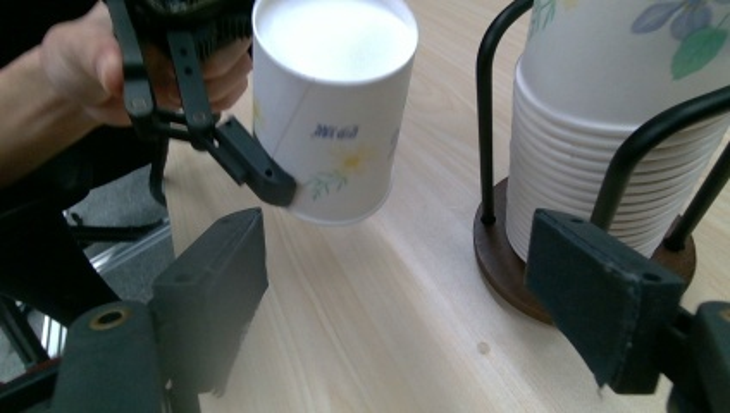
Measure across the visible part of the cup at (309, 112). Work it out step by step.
True size: about 5.4 cm
Edges: (253, 112), (402, 112)
Size in pixels = 402 - 253 = 149 px
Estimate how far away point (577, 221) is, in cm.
8.8
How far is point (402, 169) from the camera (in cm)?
28.4
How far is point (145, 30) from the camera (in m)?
0.16
